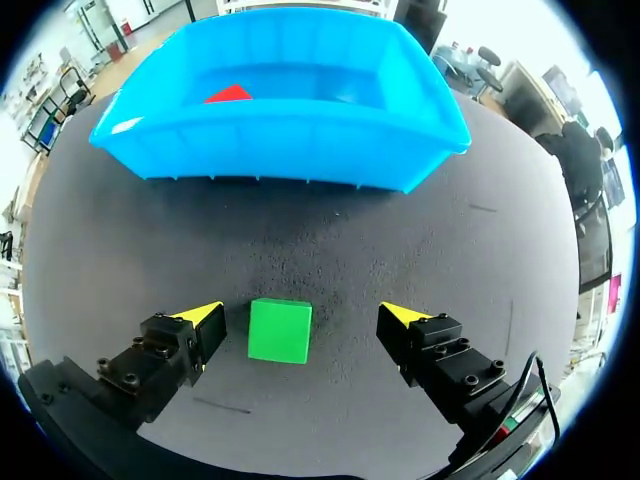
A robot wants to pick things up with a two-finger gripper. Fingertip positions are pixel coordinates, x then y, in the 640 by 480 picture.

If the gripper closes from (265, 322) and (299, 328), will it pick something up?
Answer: No

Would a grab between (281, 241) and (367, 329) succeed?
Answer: No

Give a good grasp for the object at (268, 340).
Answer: [[238, 317], [328, 331]]

